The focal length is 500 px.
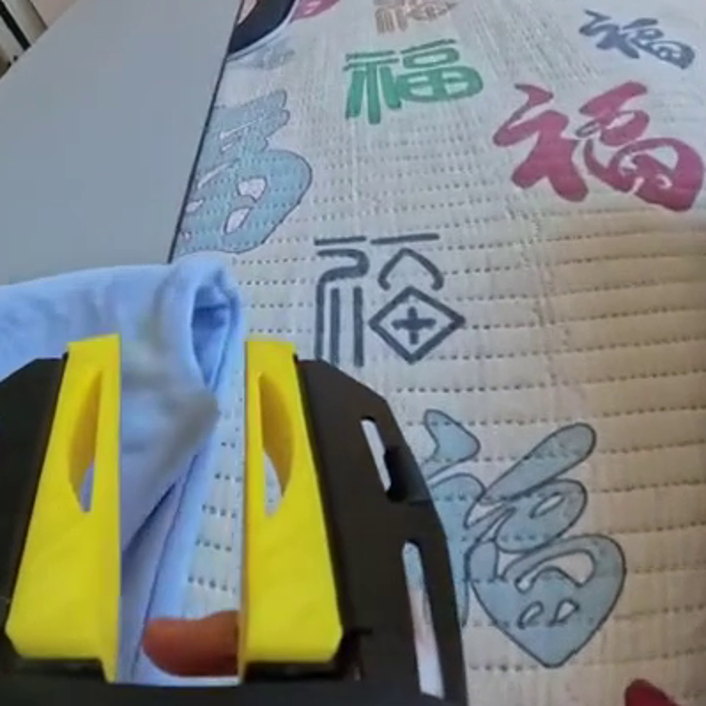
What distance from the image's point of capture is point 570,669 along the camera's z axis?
13.4cm

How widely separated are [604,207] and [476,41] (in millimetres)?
182

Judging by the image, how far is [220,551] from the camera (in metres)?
0.168

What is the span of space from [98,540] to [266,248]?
19.9 cm

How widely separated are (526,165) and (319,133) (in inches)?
4.87

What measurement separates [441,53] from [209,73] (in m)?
0.190

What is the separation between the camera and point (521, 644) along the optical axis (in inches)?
5.54

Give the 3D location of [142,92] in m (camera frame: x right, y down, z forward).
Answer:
(-0.169, -0.230, 0.374)

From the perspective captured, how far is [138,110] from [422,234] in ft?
0.896

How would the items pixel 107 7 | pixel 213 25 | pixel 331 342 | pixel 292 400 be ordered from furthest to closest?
1. pixel 107 7
2. pixel 213 25
3. pixel 331 342
4. pixel 292 400

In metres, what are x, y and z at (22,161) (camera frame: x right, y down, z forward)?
(-0.273, -0.171, 0.345)

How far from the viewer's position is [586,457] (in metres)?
0.169

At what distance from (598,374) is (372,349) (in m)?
0.088

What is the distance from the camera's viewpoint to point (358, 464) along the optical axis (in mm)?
89

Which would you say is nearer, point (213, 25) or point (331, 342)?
point (331, 342)

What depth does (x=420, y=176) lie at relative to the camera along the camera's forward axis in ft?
0.839

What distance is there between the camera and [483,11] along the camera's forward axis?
0.351m

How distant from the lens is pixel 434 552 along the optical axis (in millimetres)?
79

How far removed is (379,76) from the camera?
0.320 m

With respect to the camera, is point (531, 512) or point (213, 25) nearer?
point (531, 512)

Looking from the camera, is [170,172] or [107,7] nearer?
[170,172]

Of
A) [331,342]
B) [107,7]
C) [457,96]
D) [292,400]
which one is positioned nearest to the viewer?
[292,400]

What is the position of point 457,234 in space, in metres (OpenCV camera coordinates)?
(0.049, -0.053, 0.230)
